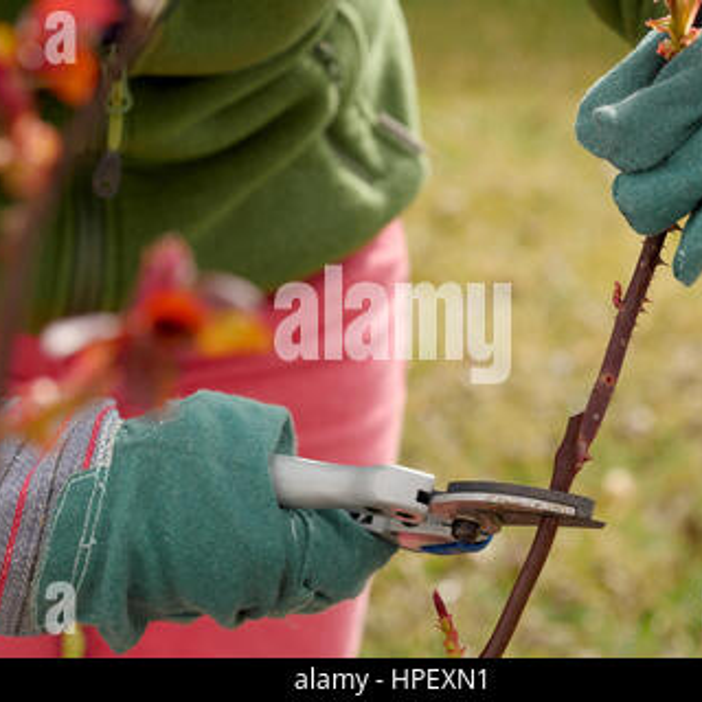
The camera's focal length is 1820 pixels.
[INFO] deeper object, the thorny stem at (x=578, y=439) vs the zipper pull at (x=115, y=132): The zipper pull.
[INFO] more remote of the surface at (x=343, y=102) and the striped glove cuff at (x=23, y=516): The surface at (x=343, y=102).
[INFO] relative depth the surface at (x=349, y=104) wrt the surface at (x=152, y=347): 24.5 inches.
[INFO] depth to the gardening glove at (x=152, y=525): 28.5 inches.
[INFO] Euclidean the striped glove cuff at (x=23, y=516)–the thorny stem at (x=578, y=439): 8.7 inches.
